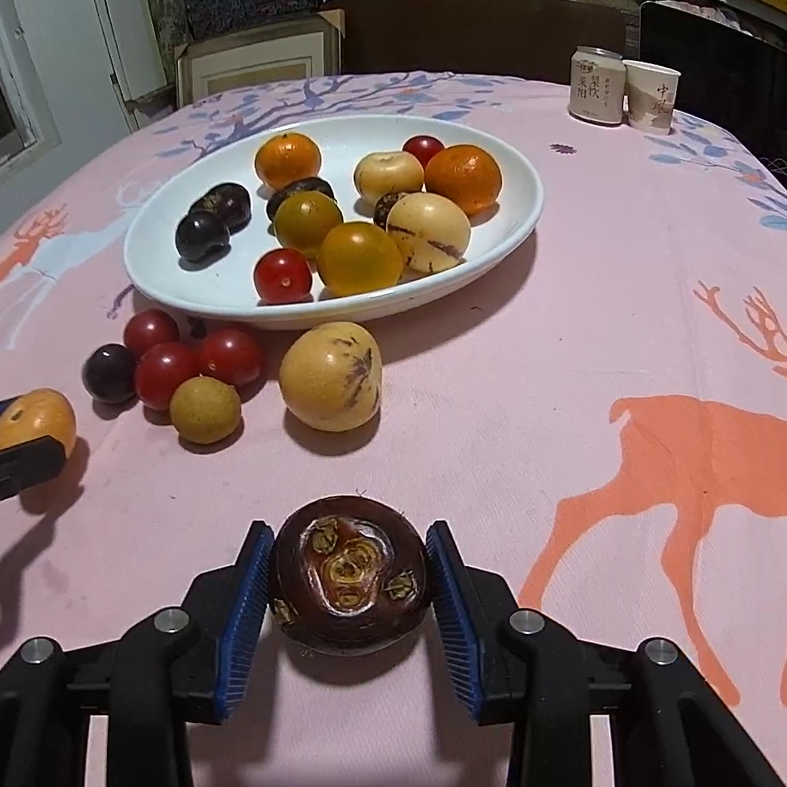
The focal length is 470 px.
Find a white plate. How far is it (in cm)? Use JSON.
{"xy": [220, 289], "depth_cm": 24.2}
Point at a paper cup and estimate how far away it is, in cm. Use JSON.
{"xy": [651, 88], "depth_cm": 33.4}
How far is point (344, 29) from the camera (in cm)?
104.5
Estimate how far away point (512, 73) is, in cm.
98.3
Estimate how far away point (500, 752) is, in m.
0.101
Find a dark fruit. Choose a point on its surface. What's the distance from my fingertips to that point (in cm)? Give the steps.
Where the fingertips would meet: pixel (355, 544), depth ~ 12.9 cm
Dark fruit: pixel (350, 564), depth ~ 10.5 cm
Ahead = object depth - fingertip depth = 10.5 - 12.9 = -2.4 cm
Right of the fingertips ~ -0.2 cm
Down from the fingertips ~ -0.2 cm
Distance = sqrt(ahead**2 + right**2 + down**2) = sqrt((-2.4)**2 + (-0.2)**2 + (-0.2)**2) = 2.4 cm
